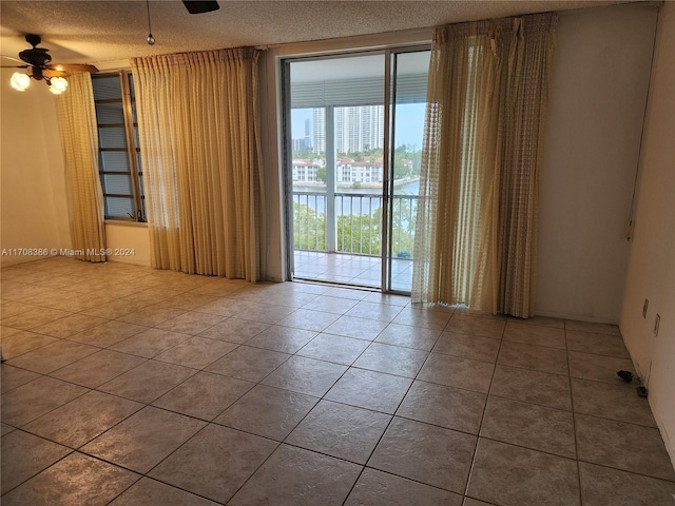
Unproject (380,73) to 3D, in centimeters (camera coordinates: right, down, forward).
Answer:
(56, -235, 562)

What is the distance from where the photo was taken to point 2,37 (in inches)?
151

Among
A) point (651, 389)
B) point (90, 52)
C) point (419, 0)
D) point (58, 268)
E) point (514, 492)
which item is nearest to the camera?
point (514, 492)

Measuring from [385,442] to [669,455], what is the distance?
127 centimetres

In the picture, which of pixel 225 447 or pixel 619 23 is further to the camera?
pixel 619 23

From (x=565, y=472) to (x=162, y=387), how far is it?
7.07 feet

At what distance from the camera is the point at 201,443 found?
6.76 ft

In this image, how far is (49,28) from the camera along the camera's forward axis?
3.60 meters

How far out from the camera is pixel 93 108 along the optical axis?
5219mm

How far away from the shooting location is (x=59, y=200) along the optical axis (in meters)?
5.85

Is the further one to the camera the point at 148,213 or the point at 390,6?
the point at 148,213

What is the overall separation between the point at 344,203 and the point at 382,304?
269cm

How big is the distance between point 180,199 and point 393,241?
2453mm

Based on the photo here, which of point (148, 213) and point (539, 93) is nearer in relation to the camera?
point (539, 93)

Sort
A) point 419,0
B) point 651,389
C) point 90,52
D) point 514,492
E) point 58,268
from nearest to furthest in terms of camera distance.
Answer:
1. point 514,492
2. point 651,389
3. point 419,0
4. point 90,52
5. point 58,268

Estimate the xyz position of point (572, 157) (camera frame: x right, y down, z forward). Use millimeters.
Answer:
(1839, -748, 3365)

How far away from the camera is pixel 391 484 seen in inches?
70.6

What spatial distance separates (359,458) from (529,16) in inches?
130

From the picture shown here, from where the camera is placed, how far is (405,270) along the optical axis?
4824mm

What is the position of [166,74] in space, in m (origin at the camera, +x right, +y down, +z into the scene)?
(-1.86, -1.94, 4.65)

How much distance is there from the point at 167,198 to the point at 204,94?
1264 millimetres

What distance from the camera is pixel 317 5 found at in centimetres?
307

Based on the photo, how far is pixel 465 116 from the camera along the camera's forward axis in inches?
139
